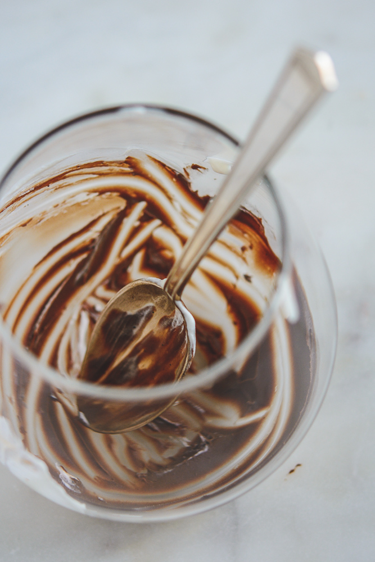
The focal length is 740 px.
- When you look at this picture and think about how far things are from the camera, which would you say is nearer, the spoon handle at pixel [258, 153] or the surface at [261, 466]? Use a full sentence.
- Checking the spoon handle at pixel [258, 153] against the surface at [261, 466], the one with less depth is the spoon handle at pixel [258, 153].
- Depth-wise, the surface at [115, 347] or the surface at [306, 100]: which comes first? Use a full sentence.
- Of the surface at [115, 347] and the surface at [306, 100], the camera is closer to the surface at [306, 100].
- Work out how far the surface at [316, 348] is from the camera's viewpoint. Use a full sentence.
- The image puts the surface at [316, 348] at a depth of 24.6 cm.
